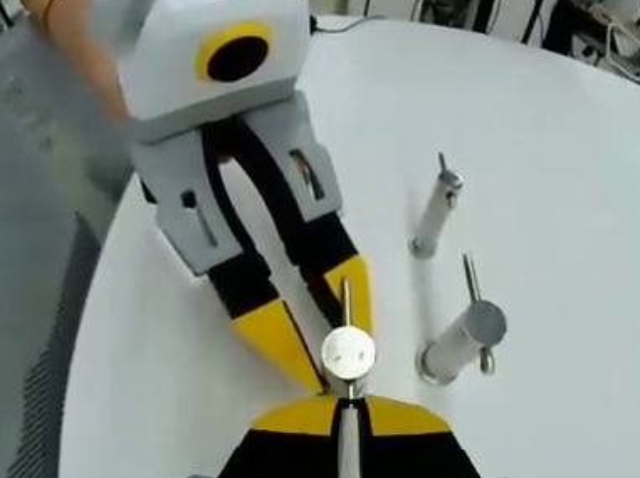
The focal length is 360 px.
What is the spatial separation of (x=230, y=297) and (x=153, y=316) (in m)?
0.089

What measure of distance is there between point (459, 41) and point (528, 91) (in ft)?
0.427

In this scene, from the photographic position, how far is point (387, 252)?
8.57 inches

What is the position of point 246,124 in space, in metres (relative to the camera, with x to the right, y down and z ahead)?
(-0.033, -0.051, 0.150)

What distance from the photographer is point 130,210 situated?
0.234 metres

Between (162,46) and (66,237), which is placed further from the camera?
(66,237)

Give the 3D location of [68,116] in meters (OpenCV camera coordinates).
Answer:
(-0.197, -0.095, 0.213)

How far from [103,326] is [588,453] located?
0.305 meters

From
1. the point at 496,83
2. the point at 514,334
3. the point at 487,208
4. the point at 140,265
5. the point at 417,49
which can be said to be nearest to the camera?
the point at 514,334

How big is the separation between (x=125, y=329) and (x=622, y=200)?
16.74 inches

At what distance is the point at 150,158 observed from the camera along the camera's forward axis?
0.430ft

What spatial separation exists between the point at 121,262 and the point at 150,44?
0.532ft

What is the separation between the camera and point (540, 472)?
0.448ft

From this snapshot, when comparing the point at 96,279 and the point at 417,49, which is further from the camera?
the point at 417,49

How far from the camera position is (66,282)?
22.4cm

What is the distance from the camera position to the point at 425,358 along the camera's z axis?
0.557 feet

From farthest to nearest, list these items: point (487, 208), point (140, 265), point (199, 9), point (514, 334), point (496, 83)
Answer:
point (496, 83), point (487, 208), point (140, 265), point (514, 334), point (199, 9)

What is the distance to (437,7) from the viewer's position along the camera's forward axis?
179.5cm

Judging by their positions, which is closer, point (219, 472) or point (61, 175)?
point (219, 472)

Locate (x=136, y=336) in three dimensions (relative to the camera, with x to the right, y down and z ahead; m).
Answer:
(-0.107, 0.056, 0.183)

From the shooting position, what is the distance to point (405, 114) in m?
0.299

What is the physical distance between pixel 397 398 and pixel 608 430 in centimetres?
14.8

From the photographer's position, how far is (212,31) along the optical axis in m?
0.092
